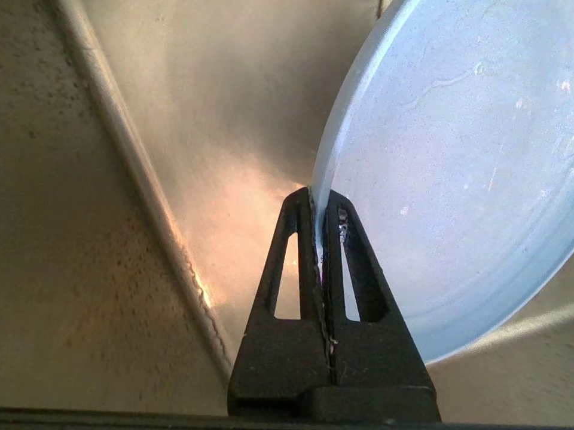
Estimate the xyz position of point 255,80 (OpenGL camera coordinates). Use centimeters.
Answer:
(-2.2, 9.0, -26.1)

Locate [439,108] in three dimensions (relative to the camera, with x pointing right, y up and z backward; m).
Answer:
(0.061, 0.043, -0.157)

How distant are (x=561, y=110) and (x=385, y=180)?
0.332 feet

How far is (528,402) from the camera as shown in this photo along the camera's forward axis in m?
0.301

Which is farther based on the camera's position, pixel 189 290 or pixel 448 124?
pixel 189 290

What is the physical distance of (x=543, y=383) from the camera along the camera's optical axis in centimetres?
31.1

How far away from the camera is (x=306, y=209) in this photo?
120 millimetres

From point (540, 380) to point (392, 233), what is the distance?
0.241 m

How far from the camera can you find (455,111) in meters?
0.162

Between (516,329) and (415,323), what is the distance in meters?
0.216

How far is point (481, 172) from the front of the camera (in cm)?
18.8

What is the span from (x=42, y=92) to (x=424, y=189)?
0.166 meters

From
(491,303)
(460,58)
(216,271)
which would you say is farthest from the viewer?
(216,271)

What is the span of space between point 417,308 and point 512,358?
20.0 cm

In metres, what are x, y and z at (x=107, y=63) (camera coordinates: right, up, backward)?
(-0.106, 0.090, -0.226)

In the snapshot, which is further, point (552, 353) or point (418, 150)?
point (552, 353)

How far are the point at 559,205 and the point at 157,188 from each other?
0.790 feet

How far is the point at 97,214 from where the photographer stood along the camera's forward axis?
6.74 inches

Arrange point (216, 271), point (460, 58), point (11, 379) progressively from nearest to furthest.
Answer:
point (11, 379) → point (460, 58) → point (216, 271)

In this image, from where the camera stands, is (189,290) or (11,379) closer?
(11,379)

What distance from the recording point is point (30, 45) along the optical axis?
0.154 m

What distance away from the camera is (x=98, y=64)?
0.715ft

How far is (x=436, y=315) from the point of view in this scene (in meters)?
0.206
